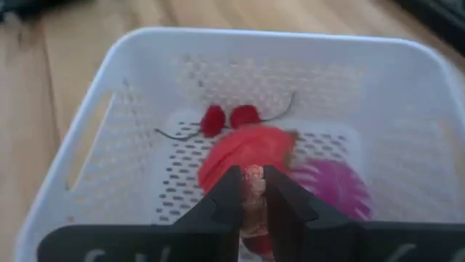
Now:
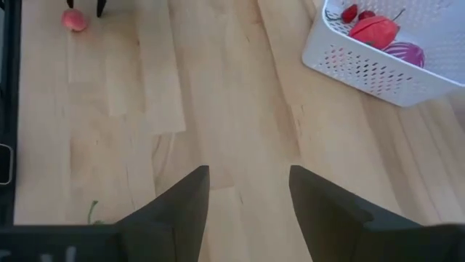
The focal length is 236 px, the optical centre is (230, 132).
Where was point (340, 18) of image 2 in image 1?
[200, 131]
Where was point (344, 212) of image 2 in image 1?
on the gripper
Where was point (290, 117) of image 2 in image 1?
out of view
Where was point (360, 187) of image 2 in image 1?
out of view
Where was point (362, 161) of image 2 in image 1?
out of view
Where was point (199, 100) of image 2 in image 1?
out of view
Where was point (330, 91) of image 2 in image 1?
out of view
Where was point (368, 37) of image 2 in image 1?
hidden
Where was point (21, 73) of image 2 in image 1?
out of view
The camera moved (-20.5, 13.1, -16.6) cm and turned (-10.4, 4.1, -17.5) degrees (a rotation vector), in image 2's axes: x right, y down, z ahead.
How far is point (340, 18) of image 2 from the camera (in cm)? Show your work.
Match in image 1: (200, 131)
Lens distortion: small
With the camera's turn undone = (200, 131) rotated by (10.4, -4.1, 17.5) degrees = (190, 76)
Disparity in x = 190 − 340 = -150 px
Pixels from centre = 190 − 230 = -40 px
Depth = (focal length × move right − pixels from centre × move ahead) ÷ disparity = (236 × (-20.5) − (-40) × (-16.6)) ÷ (-150) = (-4838 − 664) ÷ (-150) = -5502 ÷ (-150) = 36.7 cm
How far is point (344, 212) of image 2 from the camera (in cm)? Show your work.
Match in image 1: it moves with the camera, so can't triangulate
Depth by eye ≈ 6.5 cm
